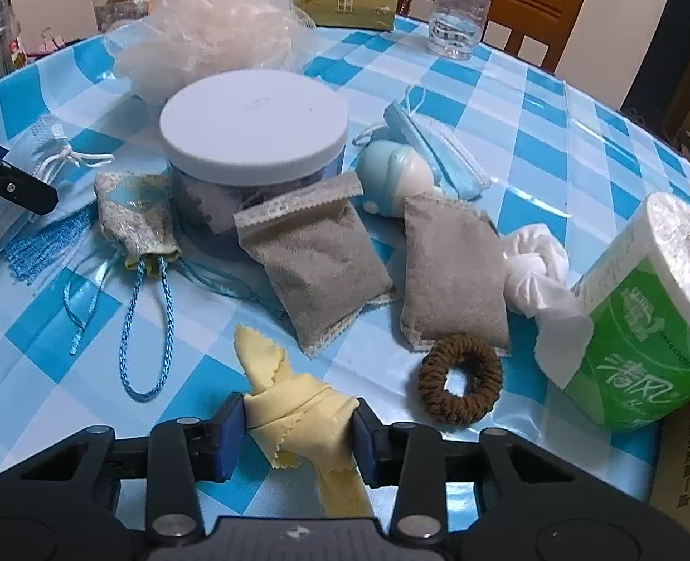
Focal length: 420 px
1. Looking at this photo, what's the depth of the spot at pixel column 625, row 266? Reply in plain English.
That's 6.3 inches.
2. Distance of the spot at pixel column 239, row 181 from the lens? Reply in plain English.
It's about 6.8 inches away.
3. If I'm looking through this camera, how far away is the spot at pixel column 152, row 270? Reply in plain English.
Somewhere near 8.1 inches.
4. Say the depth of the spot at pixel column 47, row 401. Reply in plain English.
Maybe 6.2 inches.
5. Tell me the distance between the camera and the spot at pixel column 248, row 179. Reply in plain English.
About 6.8 inches.
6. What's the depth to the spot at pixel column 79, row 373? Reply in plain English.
The spot at pixel column 79, row 373 sits about 6.6 inches away.
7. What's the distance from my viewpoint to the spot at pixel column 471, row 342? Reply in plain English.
The depth is 7.6 inches.
